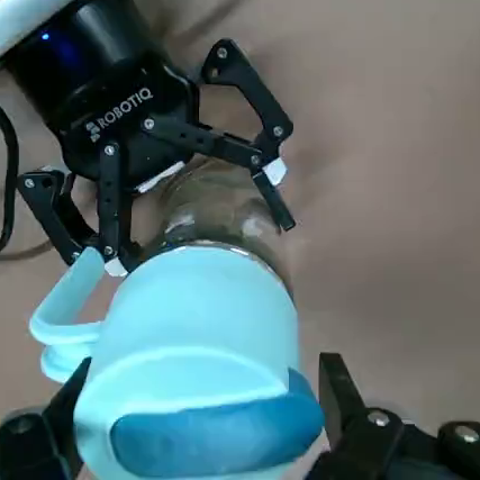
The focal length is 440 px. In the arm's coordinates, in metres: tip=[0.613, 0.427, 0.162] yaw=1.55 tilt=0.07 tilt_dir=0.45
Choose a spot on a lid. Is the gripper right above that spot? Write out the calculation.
Lid: at (188, 374)
Spot straight below the gripper: (216, 364)
Error right in the image ≈ -0.005 m
Error up in the image ≈ 0.024 m (measured in the arm's xy plane; from this camera angle, the point appears below the landing spot)
Image right, in the arm's axes = (cos(yaw), sin(yaw)) = (cos(1.55), sin(1.55)) = (0.021, 1.000)
Image up, in the arm's axes = (-sin(yaw), cos(yaw)) = (-1.000, 0.021)
Move = error right * image right + error up * image up = -0.005 * (0.021, 1.000) + 0.024 * (-1.000, 0.021) = (-0.024, -0.004) m
Target = tip + move = (0.613, 0.427) + (-0.024, -0.004) = (0.589, 0.423) m
Distance to move = sqrt((-0.024)^2 + (-0.004)^2) = 0.024 m
Lined up (within 0.02 m)? 0.024 >= 0.02, so no
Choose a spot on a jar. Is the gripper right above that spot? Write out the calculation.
Jar: at (224, 216)
Spot straight below the gripper: (216, 364)
Error right in the image ≈ 0.003 m
Error up in the image ≈ 0.044 m
Image right, in the arm's axes = (cos(yaw), sin(yaw)) = (cos(1.55), sin(1.55)) = (0.021, 1.000)
Image up, in the arm's axes = (-sin(yaw), cos(yaw)) = (-1.000, 0.021)
Move = error right * image right + error up * image up = 0.003 * (0.021, 1.000) + 0.044 * (-1.000, 0.021) = (-0.044, 0.004) m
Target = tip + move = (0.613, 0.427) + (-0.044, 0.004) = (0.569, 0.431) m
Distance to move = sqrt((-0.044)^2 + 0.004^2) = 0.044 m
Lined up (within 0.02 m)? 0.044 >= 0.02, so no
